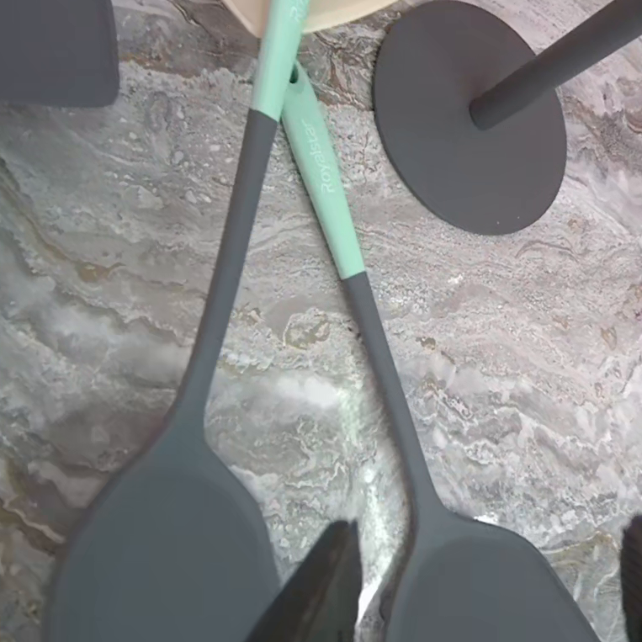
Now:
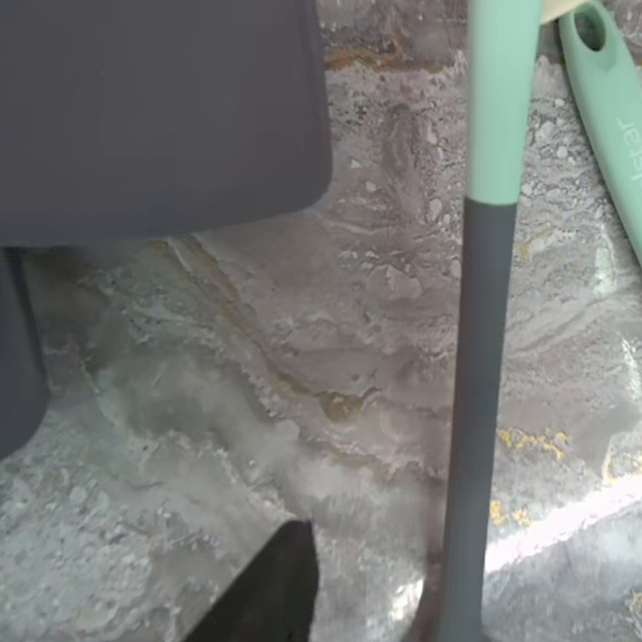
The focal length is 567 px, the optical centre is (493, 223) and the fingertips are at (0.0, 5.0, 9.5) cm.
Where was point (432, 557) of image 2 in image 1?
[152, 384]
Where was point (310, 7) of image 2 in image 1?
[110, 14]
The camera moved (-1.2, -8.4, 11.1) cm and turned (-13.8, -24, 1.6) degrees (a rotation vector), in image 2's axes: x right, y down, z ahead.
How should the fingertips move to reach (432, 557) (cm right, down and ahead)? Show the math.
In image 1: (152, 384)
Lens distortion: small
Corrected for the turn = (152, 384) rotated by (13.8, 24, -1.6) degrees = (432, 235)
Parallax in y = 235 − 557 = -322 px
Pixels from centre = 235 − 223 = 12 px
Depth = (focal length × move down − pixels from centre × move ahead) / parallax = (567 × (-8.4) − 12 × 11.1) / (-322) = (-4762.8 − 133.2) / (-322) = -4896 / (-322) = 15.2 cm
Right of the camera ≈ -1.6 cm
Down from the camera ≈ 8.4 cm
From the fingertips = (right, down, depth) − fingertips = (-1.6, 8.4, 15.2) − (0.0, 5.0, 9.5) = (-1.6, 3.4, 5.7) cm
Is that point where the fingertips would close? no
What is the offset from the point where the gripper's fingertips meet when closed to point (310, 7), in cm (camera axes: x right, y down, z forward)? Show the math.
In image 1: (110, 14)
Lens distortion: small, but non-square pixels can throw off triangulation
Depth ≈ 12.7 cm
Right of the camera ≈ -4.1 cm
Down from the camera ≈ -4.5 cm
From the fingertips = (right, down, depth) − fingertips = (-4.1, -4.5, 12.7) − (0.0, 5.0, 9.5) = (-4.1, -9.5, 3.2) cm
Is that point where the fingertips would close? no
